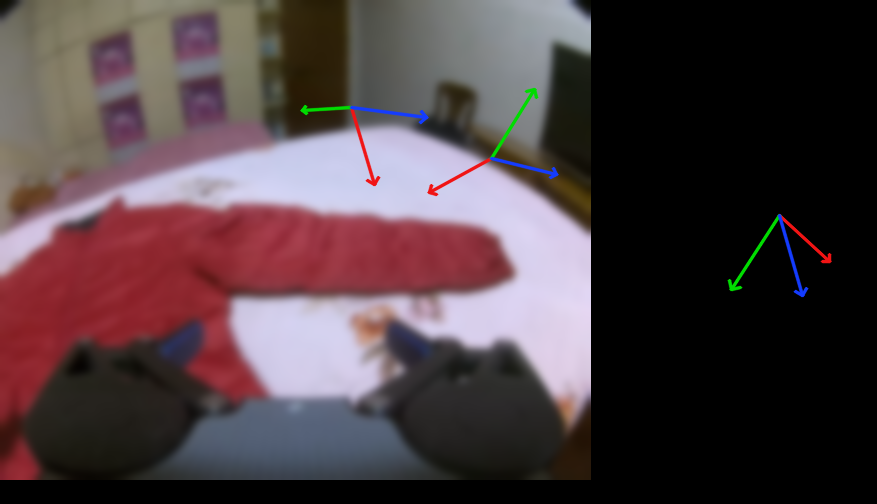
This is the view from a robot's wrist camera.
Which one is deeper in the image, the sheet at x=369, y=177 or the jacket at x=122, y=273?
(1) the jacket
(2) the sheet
(2)
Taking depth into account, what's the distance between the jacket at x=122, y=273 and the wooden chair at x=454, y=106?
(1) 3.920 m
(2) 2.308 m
(2)
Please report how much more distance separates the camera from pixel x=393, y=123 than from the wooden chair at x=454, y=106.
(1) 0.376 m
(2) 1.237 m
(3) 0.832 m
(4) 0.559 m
(3)
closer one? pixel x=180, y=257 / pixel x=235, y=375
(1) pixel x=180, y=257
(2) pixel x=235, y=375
(2)
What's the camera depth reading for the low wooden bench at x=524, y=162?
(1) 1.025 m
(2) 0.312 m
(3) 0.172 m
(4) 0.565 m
(1)
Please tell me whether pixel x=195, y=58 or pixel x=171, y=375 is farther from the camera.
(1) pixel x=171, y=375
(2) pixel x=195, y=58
(2)
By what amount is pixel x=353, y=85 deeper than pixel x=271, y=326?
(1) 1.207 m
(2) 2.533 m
(2)
